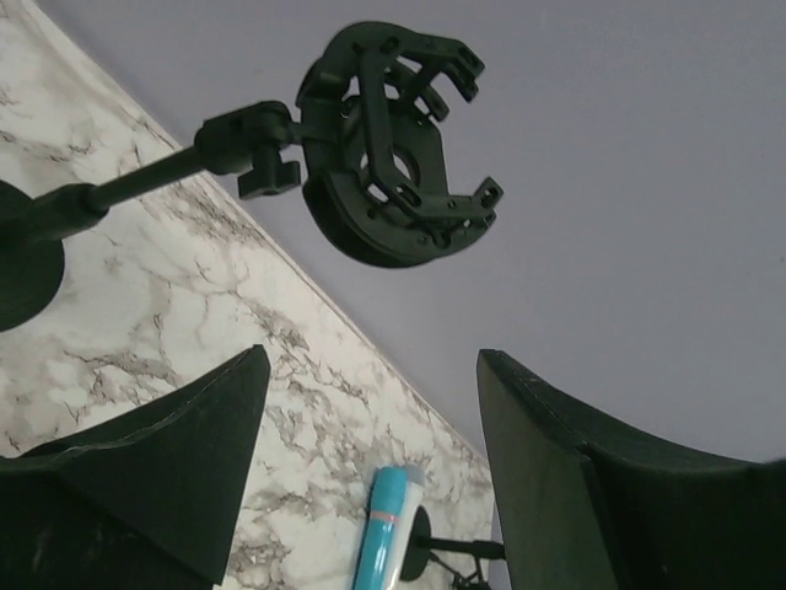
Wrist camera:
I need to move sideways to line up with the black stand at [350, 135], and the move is 1.2 centimeters to the left.
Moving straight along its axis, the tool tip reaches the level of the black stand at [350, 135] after 9.1 centimeters.
